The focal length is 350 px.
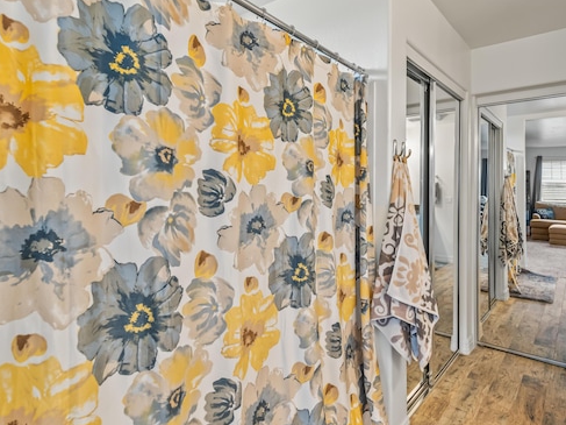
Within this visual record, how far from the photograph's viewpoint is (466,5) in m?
2.10

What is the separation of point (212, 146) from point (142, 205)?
281mm

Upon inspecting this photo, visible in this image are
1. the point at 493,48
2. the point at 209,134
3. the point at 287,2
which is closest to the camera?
the point at 209,134

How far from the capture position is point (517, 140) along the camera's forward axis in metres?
2.83

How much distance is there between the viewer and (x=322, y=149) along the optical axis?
1.45 m

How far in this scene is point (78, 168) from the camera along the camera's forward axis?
80cm

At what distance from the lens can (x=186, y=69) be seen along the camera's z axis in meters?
0.99

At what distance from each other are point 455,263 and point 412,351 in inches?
51.8

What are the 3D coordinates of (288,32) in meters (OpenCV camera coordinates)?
(0.03, -0.73, 1.41)

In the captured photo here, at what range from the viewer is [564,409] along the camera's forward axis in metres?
1.96

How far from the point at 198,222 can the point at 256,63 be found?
593 millimetres

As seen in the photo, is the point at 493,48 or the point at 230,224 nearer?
the point at 230,224

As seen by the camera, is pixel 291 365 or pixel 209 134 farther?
pixel 291 365

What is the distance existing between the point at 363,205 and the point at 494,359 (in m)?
2.00

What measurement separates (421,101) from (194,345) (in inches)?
78.3

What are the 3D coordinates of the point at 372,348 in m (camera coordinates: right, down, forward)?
(0.42, 0.64, 1.59)

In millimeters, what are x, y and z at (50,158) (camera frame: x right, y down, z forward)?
(-489, -112, 771)

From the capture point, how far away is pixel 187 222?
998 mm

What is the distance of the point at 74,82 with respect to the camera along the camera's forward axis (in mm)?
798

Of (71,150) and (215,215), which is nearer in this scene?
(71,150)

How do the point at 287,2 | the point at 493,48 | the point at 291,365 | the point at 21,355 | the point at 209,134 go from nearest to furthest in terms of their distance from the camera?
the point at 21,355
the point at 209,134
the point at 291,365
the point at 287,2
the point at 493,48

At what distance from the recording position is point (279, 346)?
4.16ft

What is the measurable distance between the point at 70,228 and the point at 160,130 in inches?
12.8
